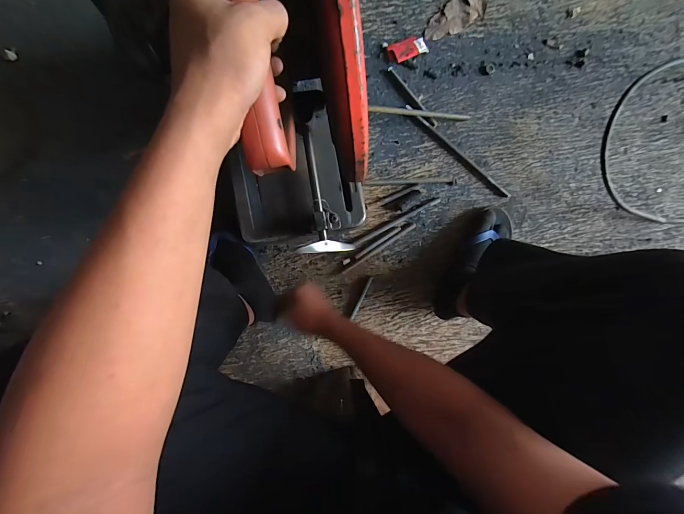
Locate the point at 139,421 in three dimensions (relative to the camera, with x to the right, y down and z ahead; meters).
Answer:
(-0.111, 0.090, 0.167)

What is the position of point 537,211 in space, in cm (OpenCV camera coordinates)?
(43.8, -10.1, 68.5)

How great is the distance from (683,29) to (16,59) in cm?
144.0

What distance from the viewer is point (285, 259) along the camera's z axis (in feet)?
2.222

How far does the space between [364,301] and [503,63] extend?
2.008 feet

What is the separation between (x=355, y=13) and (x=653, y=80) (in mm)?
839

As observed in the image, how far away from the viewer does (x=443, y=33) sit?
0.669 m

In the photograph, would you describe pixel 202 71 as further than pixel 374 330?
No

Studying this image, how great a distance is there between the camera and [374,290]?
0.689 m

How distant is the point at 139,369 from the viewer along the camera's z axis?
16.4 cm

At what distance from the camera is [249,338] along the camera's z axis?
2.235 feet

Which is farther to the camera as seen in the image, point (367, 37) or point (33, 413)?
point (367, 37)

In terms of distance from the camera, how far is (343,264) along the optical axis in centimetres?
67.9

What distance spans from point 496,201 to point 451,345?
1.114ft

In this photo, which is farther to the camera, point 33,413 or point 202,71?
point 202,71

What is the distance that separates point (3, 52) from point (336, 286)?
0.824 metres

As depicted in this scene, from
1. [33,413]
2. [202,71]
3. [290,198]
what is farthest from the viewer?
[290,198]

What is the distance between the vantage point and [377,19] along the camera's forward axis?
668 millimetres

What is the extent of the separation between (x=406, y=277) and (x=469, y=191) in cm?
23.6

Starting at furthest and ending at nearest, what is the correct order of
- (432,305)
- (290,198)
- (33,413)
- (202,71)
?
(432,305) → (290,198) → (202,71) → (33,413)

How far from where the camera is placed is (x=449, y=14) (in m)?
0.666

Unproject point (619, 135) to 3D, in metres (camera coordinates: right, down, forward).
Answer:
(0.625, -0.272, 0.690)

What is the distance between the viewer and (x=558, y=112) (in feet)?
2.246
